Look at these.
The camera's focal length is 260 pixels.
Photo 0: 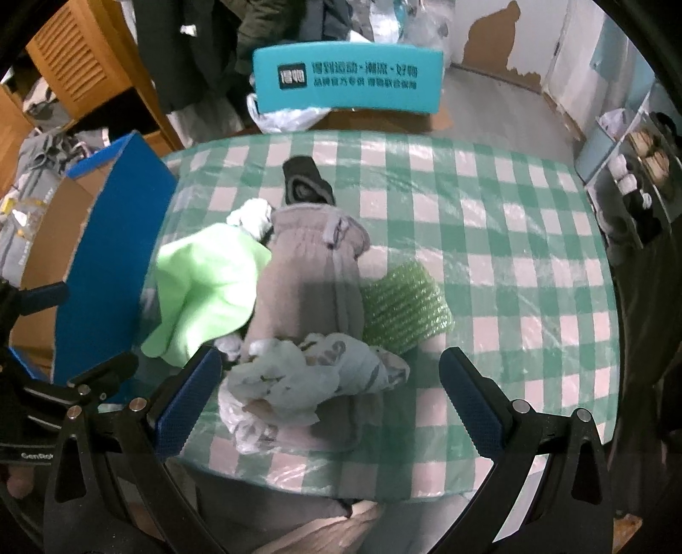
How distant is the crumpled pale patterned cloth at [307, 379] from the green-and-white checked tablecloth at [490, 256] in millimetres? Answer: 232
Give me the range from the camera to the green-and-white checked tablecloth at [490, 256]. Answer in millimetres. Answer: 252
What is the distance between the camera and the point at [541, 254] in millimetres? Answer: 240
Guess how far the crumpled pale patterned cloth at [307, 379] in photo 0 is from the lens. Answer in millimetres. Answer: 152
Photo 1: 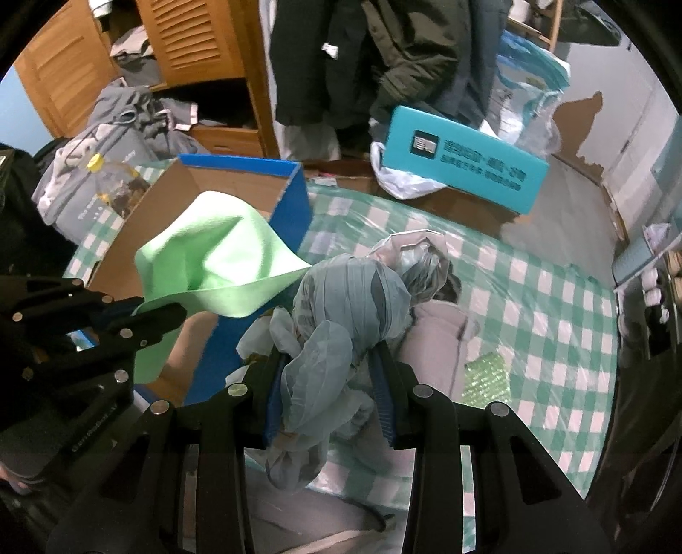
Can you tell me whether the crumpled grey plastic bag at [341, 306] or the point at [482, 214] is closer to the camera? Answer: crumpled grey plastic bag at [341, 306]
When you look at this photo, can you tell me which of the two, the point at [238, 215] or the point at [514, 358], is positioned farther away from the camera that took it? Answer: point at [514, 358]
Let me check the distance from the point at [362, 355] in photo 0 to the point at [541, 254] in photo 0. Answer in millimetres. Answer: 255
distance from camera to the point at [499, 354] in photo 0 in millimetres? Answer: 213
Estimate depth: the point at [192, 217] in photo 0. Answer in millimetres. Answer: 280
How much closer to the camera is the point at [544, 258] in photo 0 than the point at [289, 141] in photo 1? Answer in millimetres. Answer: 481
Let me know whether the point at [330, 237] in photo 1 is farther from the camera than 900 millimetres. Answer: No.
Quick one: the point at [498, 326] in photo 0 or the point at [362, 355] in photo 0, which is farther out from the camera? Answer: point at [498, 326] in photo 0
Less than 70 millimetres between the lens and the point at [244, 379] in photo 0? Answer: No.
